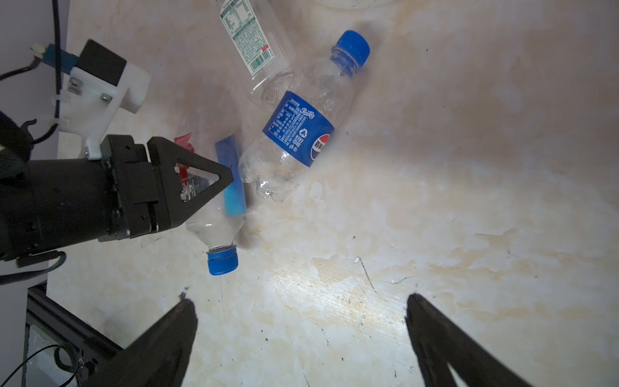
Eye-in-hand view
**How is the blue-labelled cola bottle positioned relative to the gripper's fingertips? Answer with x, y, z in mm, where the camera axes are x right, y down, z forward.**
(0, -89, 89)

